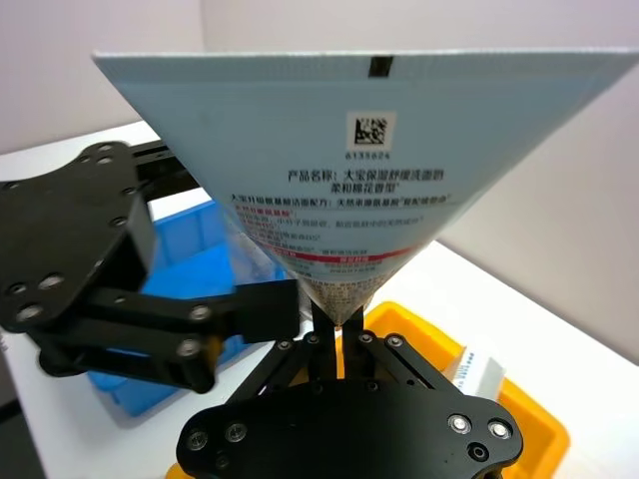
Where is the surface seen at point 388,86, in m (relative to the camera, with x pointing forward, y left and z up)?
(0.062, -0.011, 0.024)

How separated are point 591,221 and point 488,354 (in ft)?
0.662

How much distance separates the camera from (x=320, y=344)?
0.142m

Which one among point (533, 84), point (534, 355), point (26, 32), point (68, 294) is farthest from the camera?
point (26, 32)

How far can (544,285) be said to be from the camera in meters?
0.459

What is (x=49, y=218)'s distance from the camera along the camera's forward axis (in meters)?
0.118

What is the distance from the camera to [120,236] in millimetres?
112

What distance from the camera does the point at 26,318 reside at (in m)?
0.092

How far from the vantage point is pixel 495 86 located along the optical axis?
2.48 inches

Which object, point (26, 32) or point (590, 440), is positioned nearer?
point (590, 440)

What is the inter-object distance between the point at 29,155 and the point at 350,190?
2.679ft

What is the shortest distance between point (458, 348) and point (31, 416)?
1.247 feet

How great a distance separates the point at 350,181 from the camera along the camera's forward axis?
0.259 feet

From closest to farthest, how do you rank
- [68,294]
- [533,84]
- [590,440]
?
[533,84] → [68,294] → [590,440]

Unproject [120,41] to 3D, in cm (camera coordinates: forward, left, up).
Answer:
(70.8, 36.6, 36.1)

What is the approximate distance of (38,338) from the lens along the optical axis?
3.74 inches

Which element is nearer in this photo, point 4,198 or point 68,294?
point 68,294

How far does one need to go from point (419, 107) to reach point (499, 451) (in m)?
0.085

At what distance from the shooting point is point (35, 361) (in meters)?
0.384

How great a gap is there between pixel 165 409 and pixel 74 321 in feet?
1.004

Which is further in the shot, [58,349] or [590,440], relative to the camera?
[590,440]

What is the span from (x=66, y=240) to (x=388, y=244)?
3.55 inches

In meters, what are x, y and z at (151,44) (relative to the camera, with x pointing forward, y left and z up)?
(0.744, 0.325, 0.373)
